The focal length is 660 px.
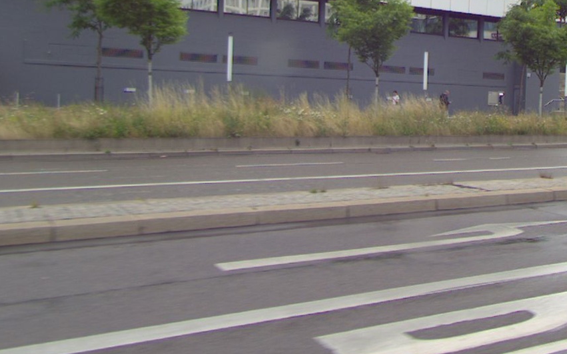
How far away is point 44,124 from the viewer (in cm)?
1867

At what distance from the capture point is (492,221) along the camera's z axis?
7982mm

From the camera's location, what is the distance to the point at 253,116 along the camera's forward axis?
2107 cm

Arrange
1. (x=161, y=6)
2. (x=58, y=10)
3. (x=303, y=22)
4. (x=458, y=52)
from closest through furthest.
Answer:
(x=161, y=6)
(x=58, y=10)
(x=303, y=22)
(x=458, y=52)

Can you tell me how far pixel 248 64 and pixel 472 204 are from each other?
3450 centimetres

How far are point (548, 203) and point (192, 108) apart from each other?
44.9 ft

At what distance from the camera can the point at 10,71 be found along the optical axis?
37324 millimetres

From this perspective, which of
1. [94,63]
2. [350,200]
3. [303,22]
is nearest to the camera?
[350,200]

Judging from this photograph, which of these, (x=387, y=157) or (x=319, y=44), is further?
(x=319, y=44)

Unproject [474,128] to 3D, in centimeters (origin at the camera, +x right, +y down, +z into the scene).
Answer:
(740, -179, 2472)

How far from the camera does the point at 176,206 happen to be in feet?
25.5

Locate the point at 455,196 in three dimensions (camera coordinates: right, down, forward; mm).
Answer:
(2442, 282, 9167)

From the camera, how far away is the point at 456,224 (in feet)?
25.3

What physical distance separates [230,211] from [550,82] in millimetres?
50626

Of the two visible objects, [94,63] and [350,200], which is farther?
[94,63]

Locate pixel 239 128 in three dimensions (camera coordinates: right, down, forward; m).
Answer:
(-1.32, -1.48, 20.75)

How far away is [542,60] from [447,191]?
2245cm

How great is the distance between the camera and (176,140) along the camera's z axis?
64.7 ft

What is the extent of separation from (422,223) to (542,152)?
566 inches

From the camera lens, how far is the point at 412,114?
24.3 meters

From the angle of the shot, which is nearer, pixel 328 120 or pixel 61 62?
pixel 328 120

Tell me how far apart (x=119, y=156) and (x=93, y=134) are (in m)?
2.23

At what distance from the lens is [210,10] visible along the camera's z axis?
4139 centimetres
